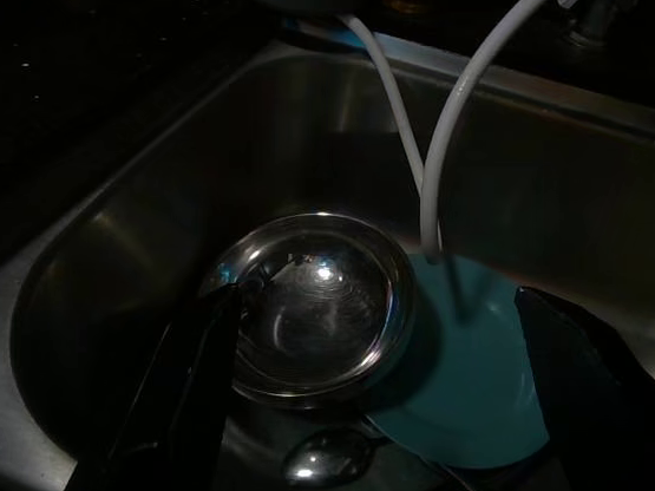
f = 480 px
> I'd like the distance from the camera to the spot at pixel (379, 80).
417 mm from the camera.
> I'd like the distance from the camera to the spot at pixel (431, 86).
409 mm from the camera.
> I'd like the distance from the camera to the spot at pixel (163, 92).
307 mm from the camera.
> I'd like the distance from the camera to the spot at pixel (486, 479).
378 mm from the camera.
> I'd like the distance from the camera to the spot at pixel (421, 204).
315 mm from the camera.
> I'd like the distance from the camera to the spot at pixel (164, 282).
356 mm from the camera.
